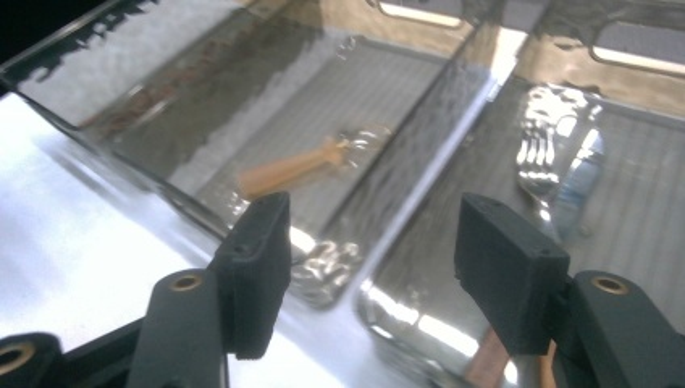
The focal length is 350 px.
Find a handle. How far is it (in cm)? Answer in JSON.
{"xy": [265, 178], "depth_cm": 26.1}
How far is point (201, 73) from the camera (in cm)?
27.4
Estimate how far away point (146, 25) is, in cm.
37.7
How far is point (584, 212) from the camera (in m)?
0.223
